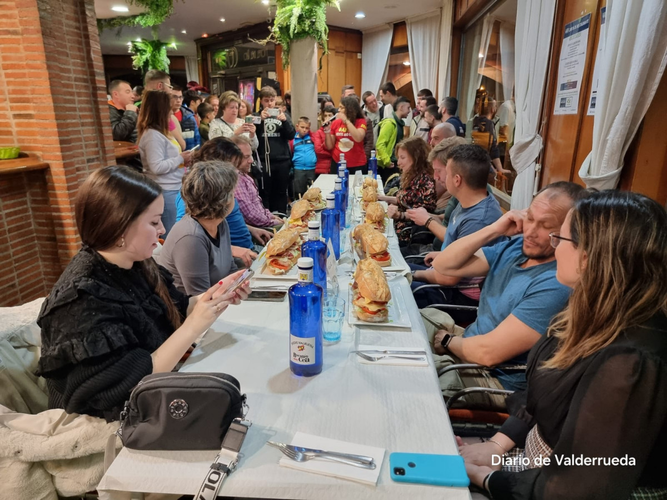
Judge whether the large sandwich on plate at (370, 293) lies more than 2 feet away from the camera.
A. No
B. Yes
B
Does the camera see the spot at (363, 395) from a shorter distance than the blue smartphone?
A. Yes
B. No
B
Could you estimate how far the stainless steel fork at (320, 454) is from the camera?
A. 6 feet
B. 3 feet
B
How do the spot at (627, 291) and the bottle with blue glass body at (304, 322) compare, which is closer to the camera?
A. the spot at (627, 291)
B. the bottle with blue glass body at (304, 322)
A
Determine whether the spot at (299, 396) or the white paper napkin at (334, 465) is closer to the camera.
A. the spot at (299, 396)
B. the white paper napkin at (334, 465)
B
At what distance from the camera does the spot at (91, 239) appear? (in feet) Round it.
4 feet
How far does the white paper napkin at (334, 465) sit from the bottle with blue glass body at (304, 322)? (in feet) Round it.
1 foot
